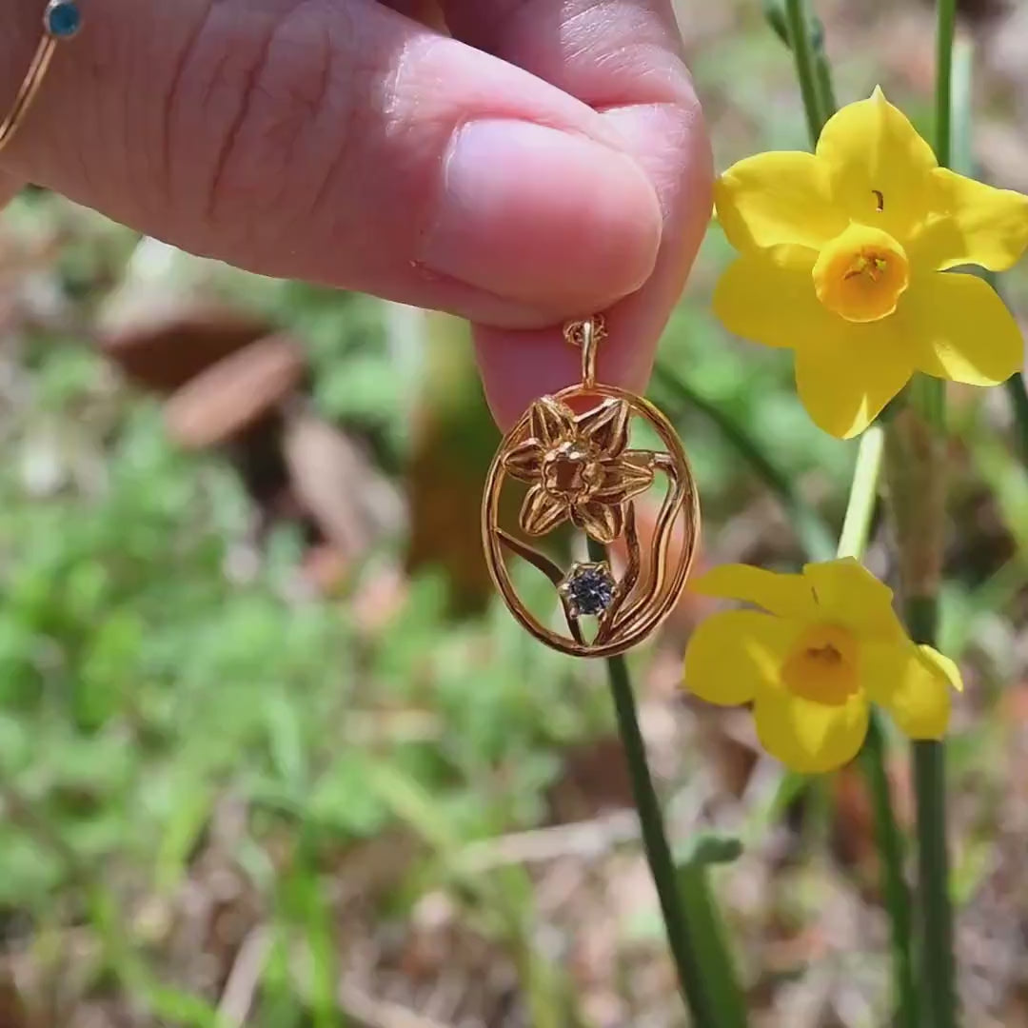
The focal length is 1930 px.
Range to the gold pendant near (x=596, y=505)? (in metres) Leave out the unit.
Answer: 0.132
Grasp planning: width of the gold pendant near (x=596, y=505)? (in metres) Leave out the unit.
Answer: 0.015
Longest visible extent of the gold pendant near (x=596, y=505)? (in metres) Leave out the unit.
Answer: 0.023
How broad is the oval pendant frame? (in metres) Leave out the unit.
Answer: 0.015
